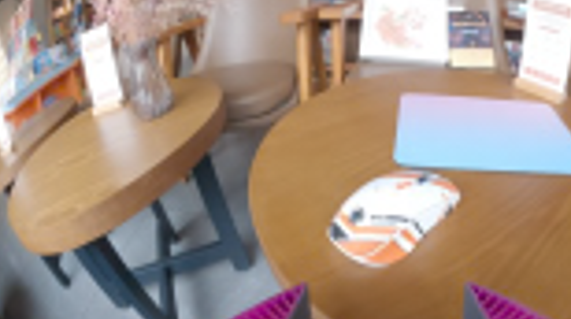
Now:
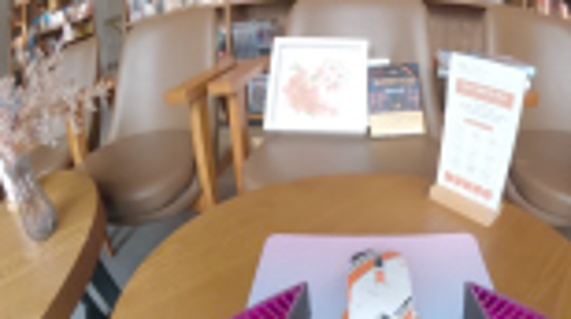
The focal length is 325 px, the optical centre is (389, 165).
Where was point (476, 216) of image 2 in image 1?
[549, 96]
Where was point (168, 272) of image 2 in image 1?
[319, 113]
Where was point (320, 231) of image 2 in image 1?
[440, 94]
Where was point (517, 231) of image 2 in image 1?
out of view
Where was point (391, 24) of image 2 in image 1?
out of view
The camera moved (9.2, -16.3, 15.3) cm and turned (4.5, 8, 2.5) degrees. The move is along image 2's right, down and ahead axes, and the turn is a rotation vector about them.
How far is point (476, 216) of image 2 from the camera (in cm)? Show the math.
In image 1: (549, 96)
Lens distortion: too large to triangulate
Depth ≈ 43.2 cm
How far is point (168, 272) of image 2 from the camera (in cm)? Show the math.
In image 1: (319, 113)
Lens distortion: too large to triangulate
Depth ≈ 30.6 cm
